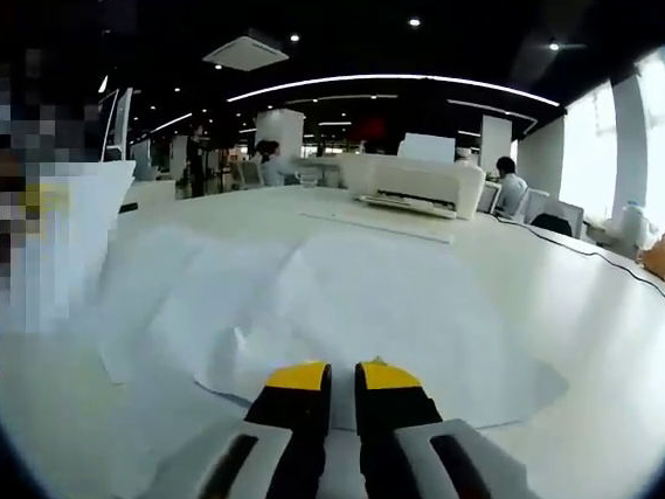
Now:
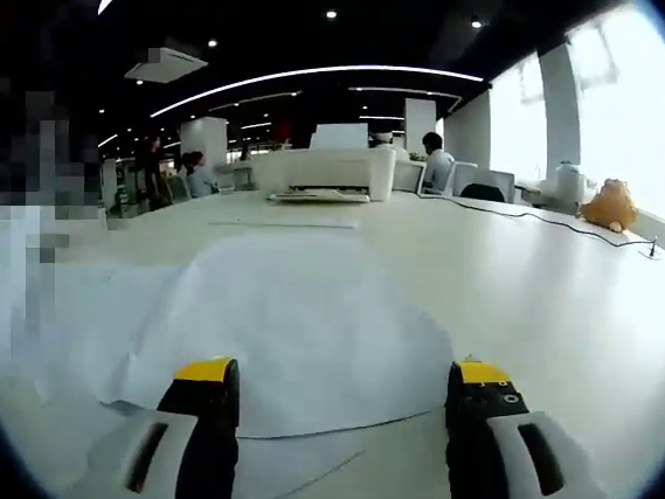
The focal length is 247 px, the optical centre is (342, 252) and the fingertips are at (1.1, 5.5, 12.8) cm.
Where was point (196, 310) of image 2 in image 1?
[303, 299]
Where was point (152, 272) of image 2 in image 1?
[251, 254]
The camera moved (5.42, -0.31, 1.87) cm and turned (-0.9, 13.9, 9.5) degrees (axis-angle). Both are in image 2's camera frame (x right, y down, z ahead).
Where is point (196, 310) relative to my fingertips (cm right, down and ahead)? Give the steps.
In image 1: (303, 299)
Lens distortion: too large to triangulate
Estimated depth: about 16.5 cm
Right of the camera: about -11.3 cm
Down from the camera: about 4.5 cm
Offset = (right, down, depth) - fingertips = (-11.3, 4.5, 16.5) - (1.1, 5.5, 12.8) = (-12.4, -1.0, 3.7) cm
Is that point where the fingertips would close? no
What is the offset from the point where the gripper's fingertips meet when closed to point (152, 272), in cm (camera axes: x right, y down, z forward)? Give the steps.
In image 1: (251, 254)
Lens distortion: too large to triangulate
Estimated depth: about 22.5 cm
Right of the camera: about -22.2 cm
Down from the camera: about 2.4 cm
Offset = (right, down, depth) - fingertips = (-22.2, 2.4, 22.5) - (1.1, 5.5, 12.8) = (-23.3, -3.1, 9.7) cm
Is that point where the fingertips would close? no
